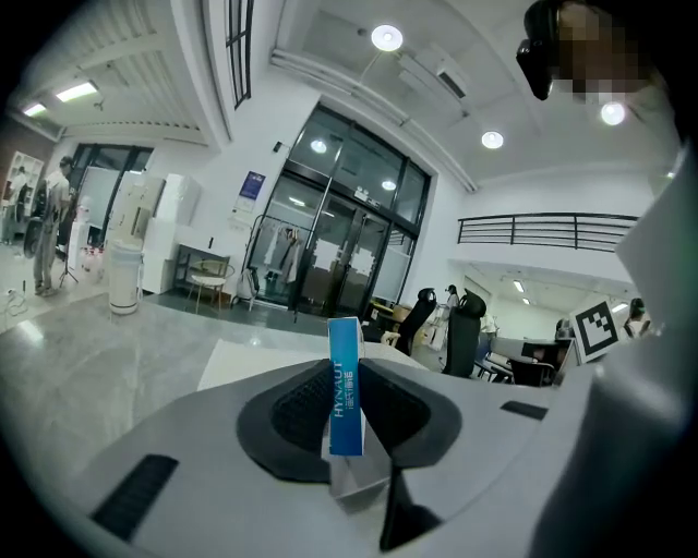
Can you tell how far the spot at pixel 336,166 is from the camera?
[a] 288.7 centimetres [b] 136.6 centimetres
a
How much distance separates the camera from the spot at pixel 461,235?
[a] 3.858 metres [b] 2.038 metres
a
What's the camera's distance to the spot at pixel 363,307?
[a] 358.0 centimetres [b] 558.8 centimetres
a
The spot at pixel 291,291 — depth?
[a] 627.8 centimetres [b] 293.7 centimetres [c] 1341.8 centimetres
b
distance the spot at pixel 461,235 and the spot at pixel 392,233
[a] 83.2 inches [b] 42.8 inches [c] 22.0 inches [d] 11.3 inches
a
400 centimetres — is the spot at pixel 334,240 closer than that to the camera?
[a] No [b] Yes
b
